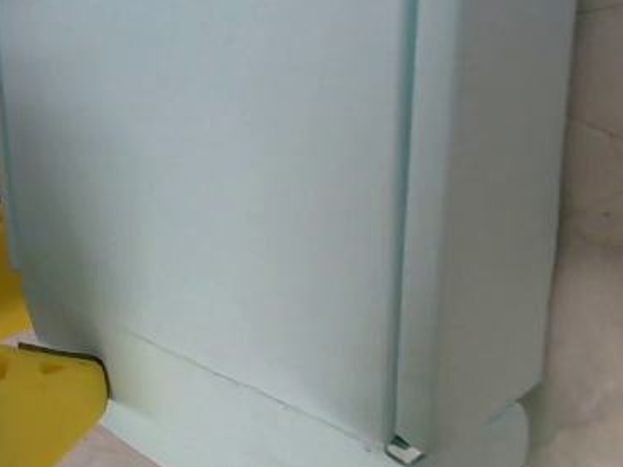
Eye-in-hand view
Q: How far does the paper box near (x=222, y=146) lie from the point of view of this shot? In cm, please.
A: 11.9 cm
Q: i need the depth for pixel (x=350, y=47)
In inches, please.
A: 3.7 in
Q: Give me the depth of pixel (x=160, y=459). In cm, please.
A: 16.3 cm
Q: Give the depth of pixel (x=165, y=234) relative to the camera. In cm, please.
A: 13.6 cm
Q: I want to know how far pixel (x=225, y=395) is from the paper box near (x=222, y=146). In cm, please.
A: 4.9 cm
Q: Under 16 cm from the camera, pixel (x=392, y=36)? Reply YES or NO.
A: YES
